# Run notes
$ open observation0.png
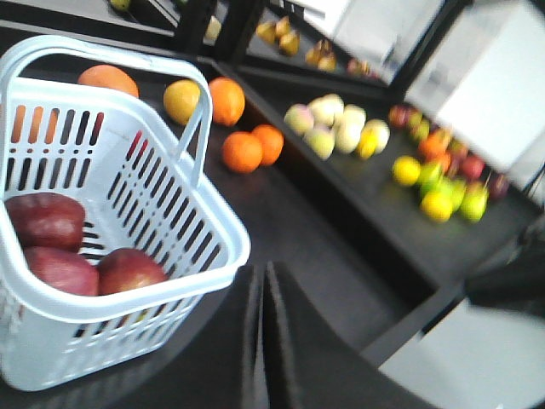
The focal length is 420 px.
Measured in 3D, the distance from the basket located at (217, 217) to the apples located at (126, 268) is 4 inches.
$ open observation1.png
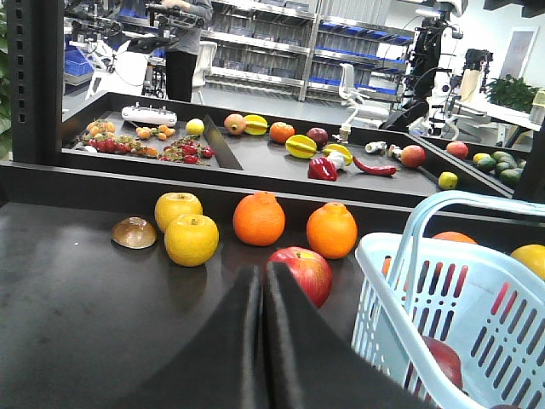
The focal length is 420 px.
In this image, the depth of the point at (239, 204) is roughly 29 inches.
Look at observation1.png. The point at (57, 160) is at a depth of 32 inches.
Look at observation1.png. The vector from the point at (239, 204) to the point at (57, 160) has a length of 14 inches.
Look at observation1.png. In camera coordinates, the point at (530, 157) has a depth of 37 inches.
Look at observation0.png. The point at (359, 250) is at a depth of 30 inches.
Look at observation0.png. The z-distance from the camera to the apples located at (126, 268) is 16 inches.
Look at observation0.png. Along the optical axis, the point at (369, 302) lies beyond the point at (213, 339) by 23 inches.
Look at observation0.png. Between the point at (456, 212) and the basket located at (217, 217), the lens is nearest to the basket located at (217, 217).
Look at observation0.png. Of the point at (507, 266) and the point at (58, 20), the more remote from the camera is the point at (58, 20).
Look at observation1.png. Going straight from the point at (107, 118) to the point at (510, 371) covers 50 inches.
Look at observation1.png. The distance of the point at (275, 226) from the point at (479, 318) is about 13 inches.
